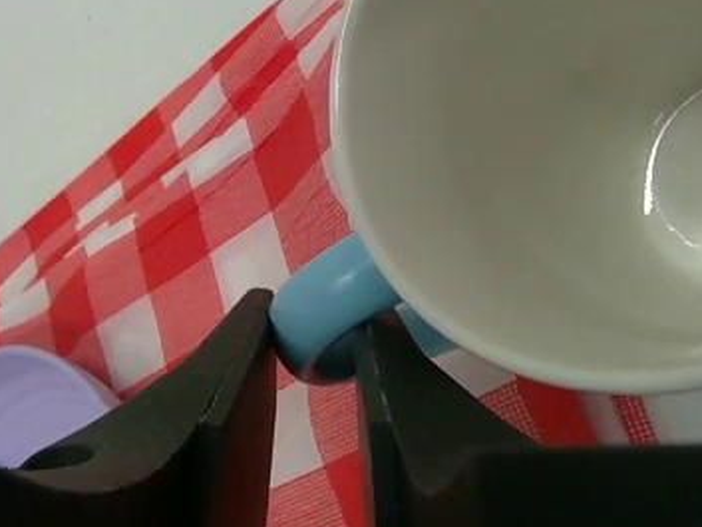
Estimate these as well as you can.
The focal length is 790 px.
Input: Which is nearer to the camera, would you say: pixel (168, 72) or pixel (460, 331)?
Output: Pixel (460, 331).
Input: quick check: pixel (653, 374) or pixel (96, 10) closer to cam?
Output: Pixel (653, 374).
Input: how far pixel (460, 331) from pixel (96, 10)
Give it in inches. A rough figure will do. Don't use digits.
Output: Eleven inches.
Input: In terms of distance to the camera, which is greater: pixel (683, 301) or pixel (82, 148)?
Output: Pixel (82, 148).
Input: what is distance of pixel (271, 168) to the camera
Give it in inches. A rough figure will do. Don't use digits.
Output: Ten inches.
